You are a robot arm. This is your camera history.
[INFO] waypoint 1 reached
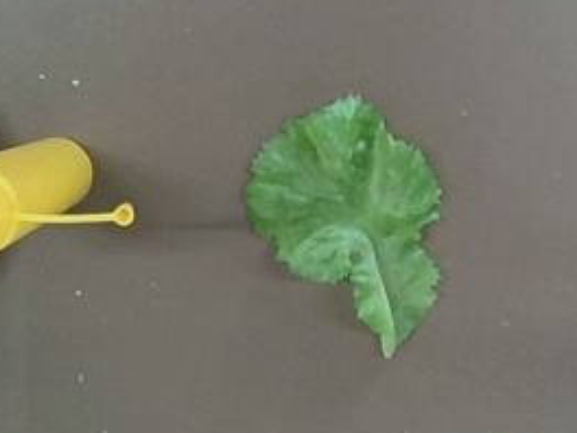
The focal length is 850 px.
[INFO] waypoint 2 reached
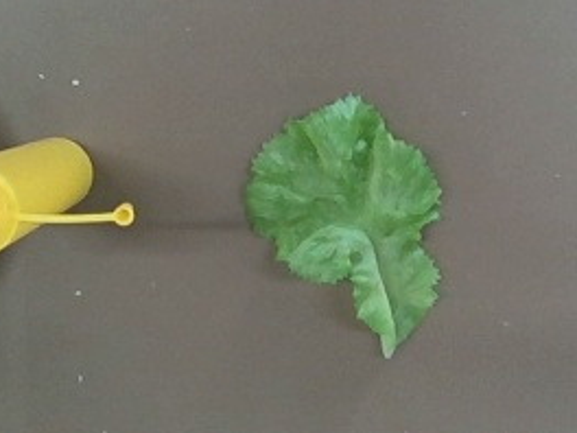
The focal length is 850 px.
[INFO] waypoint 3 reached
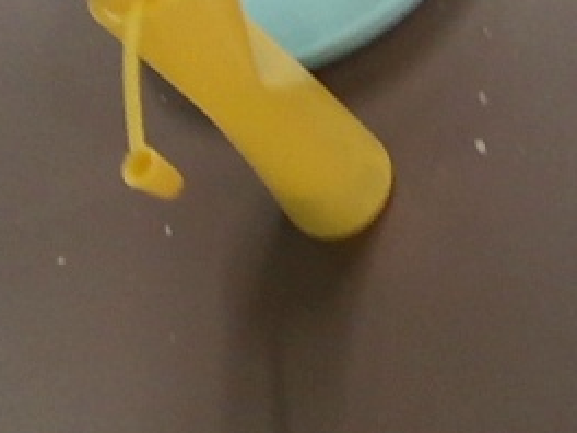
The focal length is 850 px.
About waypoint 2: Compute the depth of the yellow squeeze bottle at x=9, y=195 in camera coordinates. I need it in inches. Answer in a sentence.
The yellow squeeze bottle at x=9, y=195 sits about 16.4 inches away.
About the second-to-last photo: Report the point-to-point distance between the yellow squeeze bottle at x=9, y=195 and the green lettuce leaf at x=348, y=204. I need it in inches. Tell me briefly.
About 8.6 inches.
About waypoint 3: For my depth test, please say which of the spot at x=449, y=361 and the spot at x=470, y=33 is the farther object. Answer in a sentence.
My answer is the spot at x=470, y=33.
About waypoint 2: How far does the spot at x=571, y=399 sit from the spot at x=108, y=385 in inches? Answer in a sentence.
They're about 12.5 inches apart.
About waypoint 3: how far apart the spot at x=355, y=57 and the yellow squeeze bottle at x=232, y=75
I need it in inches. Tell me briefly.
~4.7 inches
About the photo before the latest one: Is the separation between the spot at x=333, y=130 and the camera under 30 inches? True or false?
true
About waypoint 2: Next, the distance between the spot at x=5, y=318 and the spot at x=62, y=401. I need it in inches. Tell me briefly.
Roughly 2.7 inches.
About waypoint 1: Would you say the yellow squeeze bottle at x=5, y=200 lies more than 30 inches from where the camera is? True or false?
false
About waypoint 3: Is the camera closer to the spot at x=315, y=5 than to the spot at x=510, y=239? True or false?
false
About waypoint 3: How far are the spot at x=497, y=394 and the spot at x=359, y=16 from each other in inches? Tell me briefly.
Around 7.0 inches, point to point.
